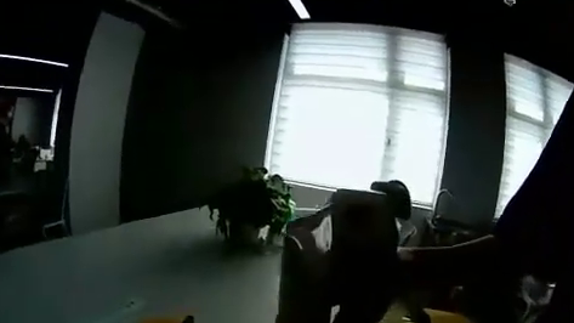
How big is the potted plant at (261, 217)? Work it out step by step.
Actual size: about 31.8 cm
Opposite edges: (232, 184), (278, 236)
Apparent size = sqrt((278 - 232)^2 + (236 - 184)^2) = 69 px
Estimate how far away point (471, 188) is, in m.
2.07
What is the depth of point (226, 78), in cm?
265.7
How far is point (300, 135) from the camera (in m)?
2.62
